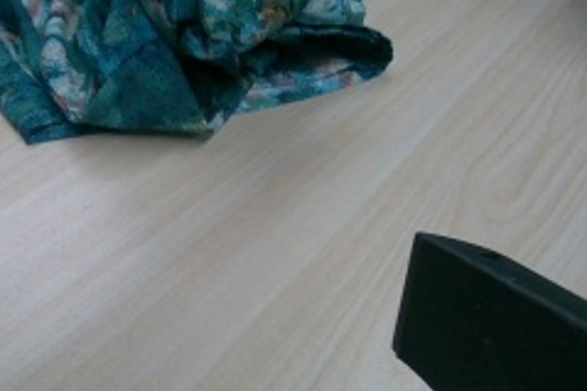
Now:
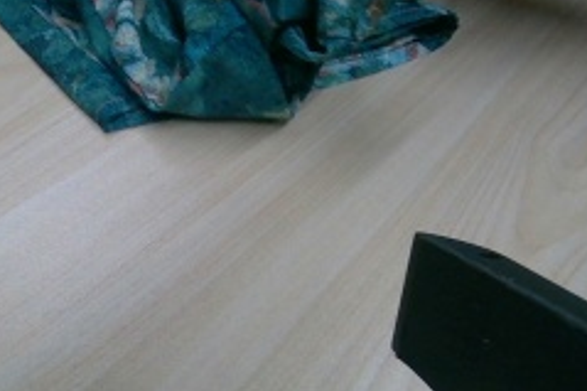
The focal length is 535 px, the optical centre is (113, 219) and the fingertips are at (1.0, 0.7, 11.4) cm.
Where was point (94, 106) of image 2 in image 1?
[18, 118]
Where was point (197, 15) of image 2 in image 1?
[112, 30]
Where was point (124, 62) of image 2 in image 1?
[48, 76]
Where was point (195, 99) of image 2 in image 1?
[111, 111]
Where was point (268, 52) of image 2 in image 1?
[181, 64]
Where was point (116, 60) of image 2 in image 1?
[43, 73]
